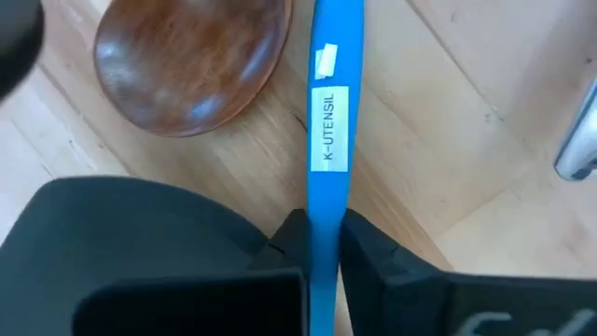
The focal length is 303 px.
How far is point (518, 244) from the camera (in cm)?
10.8
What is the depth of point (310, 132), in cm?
9.5
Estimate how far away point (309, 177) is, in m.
0.095
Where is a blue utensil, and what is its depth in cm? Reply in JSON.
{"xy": [328, 140], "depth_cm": 9.4}
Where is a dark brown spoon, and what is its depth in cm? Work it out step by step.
Location: (191, 64)
Edge pixels: (95, 68), (273, 68)
Span in the image = 273 - 95 = 178 px
Real span ≈ 5.3 cm
Distance = focal length × real span / span in the image = 303 × 5.3 / 178 = 9.0 cm
